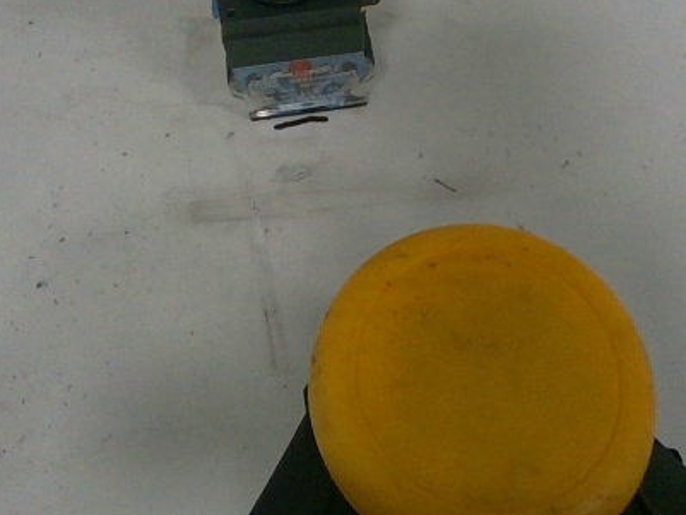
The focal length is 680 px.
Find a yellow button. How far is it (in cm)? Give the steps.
Position in the image: (479, 396)
Opposite edges: (315, 431), (647, 365)
Size in the image = sqrt((647 - 315)^2 + (431 - 365)^2) = 338 px
Physical size ≈ 3.5 cm
Depth = focal length * physical size / size in the image = 680 * 3.5 / 338 = 7.0 cm
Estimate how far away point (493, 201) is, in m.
0.176
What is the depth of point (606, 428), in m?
0.066
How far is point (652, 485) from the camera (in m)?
0.071
